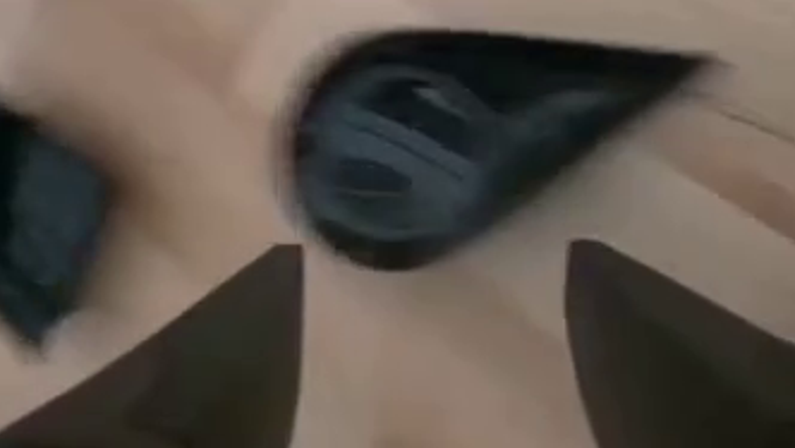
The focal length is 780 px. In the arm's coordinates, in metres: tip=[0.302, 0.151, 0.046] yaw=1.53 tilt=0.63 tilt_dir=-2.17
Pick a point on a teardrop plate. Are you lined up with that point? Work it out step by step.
Teardrop plate: pixel (444, 137)
Spot straight below the gripper: (564, 224)
Offset right in the image ≈ -0.013 m
Offset up in the image ≈ 0.017 m
Image right, in the arm's axes = (cos(yaw), sin(yaw)) = (cos(1.53), sin(1.53)) = (0.041, 0.999)
Image up, in the arm's axes = (-sin(yaw), cos(yaw)) = (-0.999, 0.041)
Move = offset right × image right + offset up × image up = -0.013 × (0.041, 0.999) + 0.017 × (-0.999, 0.041) = (-0.018, -0.012) m
Target = tip + move = (0.302, 0.151) + (-0.018, -0.012) = (0.284, 0.139) m
Distance to move = √((-0.018)² + (-0.012)²) = 0.022 m
Lined up (within 0.02 m)? 0.022 ≥ 0.02, so no
